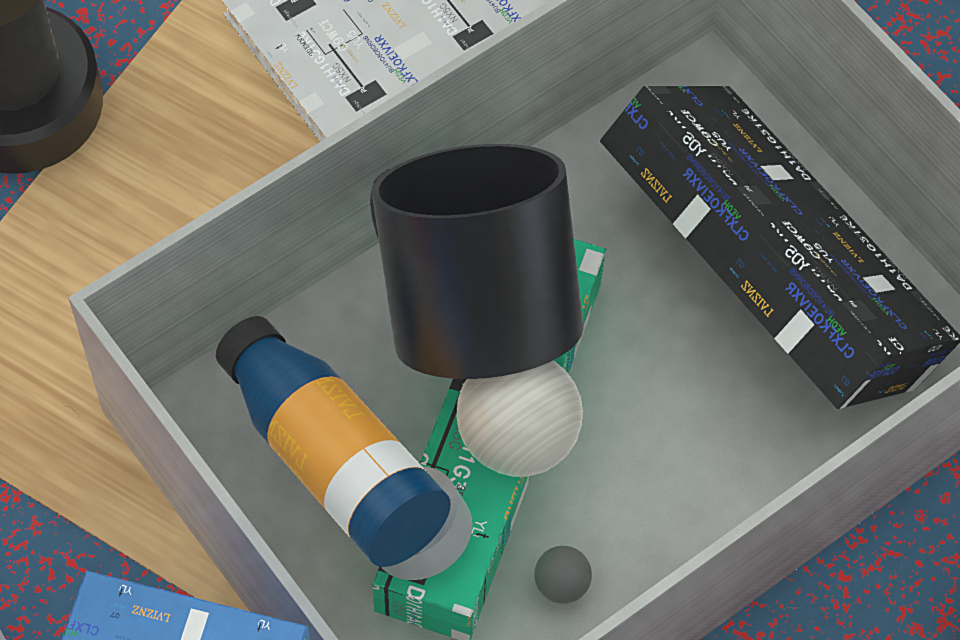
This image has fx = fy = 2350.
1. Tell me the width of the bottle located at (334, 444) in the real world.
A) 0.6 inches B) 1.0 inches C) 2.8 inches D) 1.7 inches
D) 1.7 inches
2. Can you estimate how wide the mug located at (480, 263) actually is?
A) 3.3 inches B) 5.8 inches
A) 3.3 inches
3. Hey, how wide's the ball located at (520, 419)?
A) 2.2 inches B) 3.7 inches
A) 2.2 inches
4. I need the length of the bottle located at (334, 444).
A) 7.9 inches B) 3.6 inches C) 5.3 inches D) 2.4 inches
C) 5.3 inches
